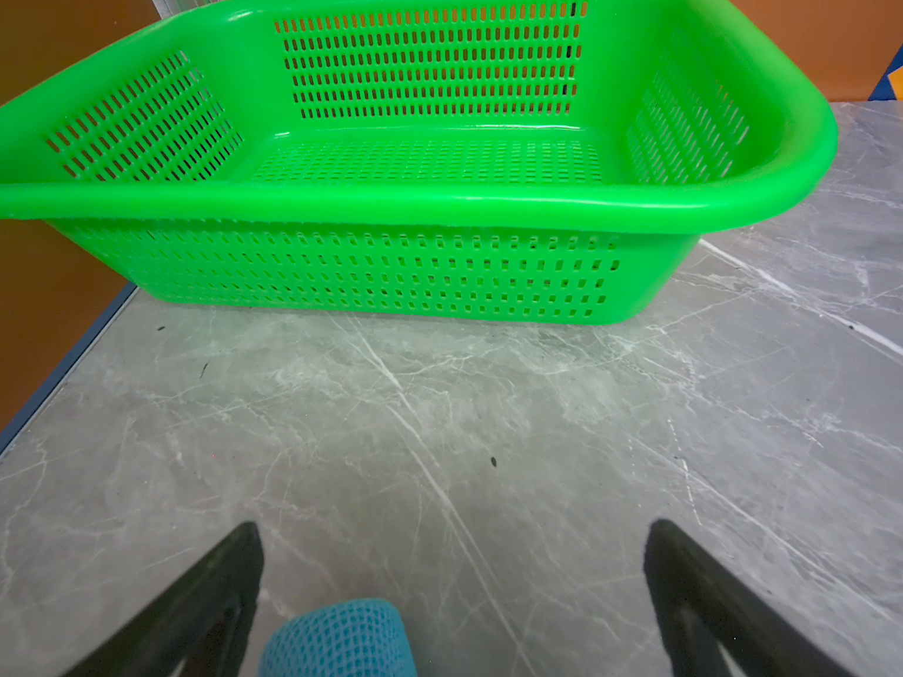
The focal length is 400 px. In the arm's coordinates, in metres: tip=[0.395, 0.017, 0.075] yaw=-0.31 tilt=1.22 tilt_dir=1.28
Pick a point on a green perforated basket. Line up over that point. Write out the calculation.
Green perforated basket: at (484, 146)
Going straight down, the gripper lands at: (469, 595)
Offset right in the picture: about 0.018 m
Offset up in the picture: about 0.288 m
Picture right, in the arm's axes = (cos(yaw), sin(yaw)) = (cos(-0.31), sin(-0.31)) = (0.952, -0.305)
Picture up, in the arm's axes = (-sin(yaw), cos(yaw)) = (0.305, 0.952)
Move = offset right * picture right + offset up * picture up = 0.018 * (0.952, -0.305) + 0.288 * (0.305, 0.952) = (0.105, 0.269) m
New position = tip + move = (0.395, 0.017) + (0.105, 0.269) = (0.500, 0.286) m
Distance to move = sqrt(0.105^2 + 0.269^2) = 0.289 m
Already lined up (within 0.02 m)? 0.289 >= 0.02, so no
